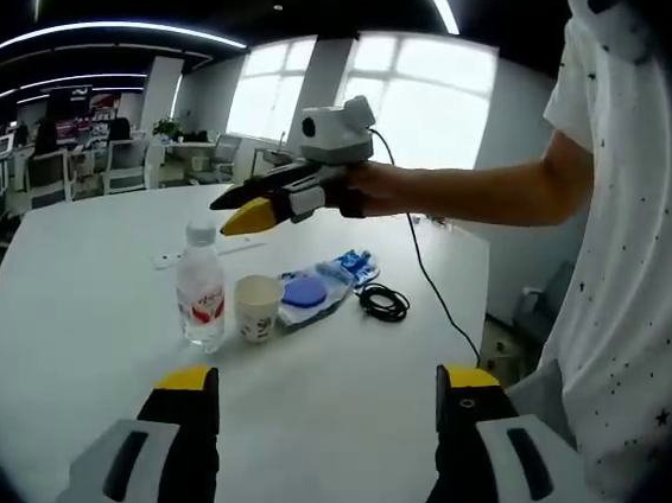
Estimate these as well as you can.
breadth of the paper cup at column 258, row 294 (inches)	2.3
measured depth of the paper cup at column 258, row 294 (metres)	0.325
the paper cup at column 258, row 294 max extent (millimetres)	95
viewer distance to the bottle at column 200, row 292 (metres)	0.244
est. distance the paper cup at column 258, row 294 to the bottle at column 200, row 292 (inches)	3.7
